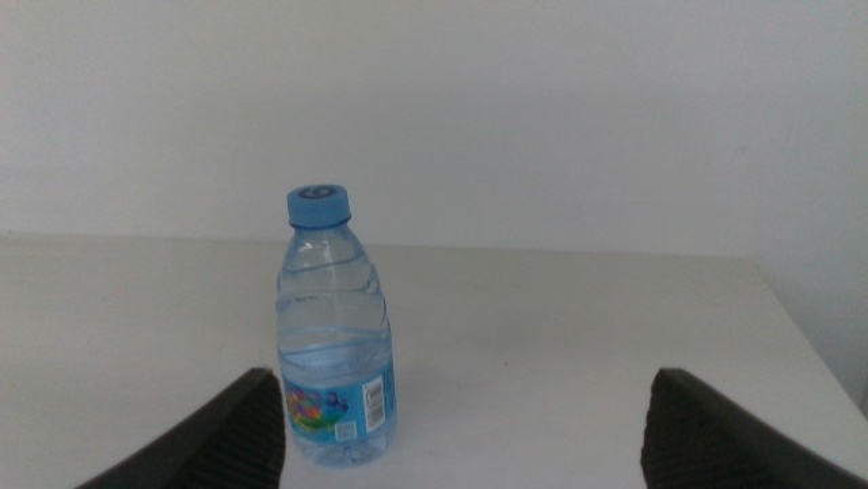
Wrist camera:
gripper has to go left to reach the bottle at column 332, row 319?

Yes.

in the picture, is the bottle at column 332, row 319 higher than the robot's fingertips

Yes.

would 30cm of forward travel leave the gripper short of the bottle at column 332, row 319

No.

